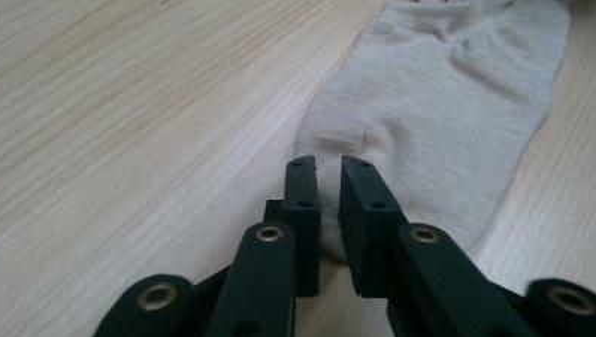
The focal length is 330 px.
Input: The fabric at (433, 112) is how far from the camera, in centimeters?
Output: Roughly 11.7 centimeters
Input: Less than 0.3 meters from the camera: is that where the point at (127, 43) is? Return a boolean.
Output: True
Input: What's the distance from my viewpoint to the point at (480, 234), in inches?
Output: Roughly 3.8 inches
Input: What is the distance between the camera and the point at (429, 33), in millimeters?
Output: Roughly 148 millimeters
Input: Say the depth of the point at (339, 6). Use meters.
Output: Roughly 0.163 meters
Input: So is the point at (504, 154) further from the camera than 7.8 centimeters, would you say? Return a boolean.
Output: True
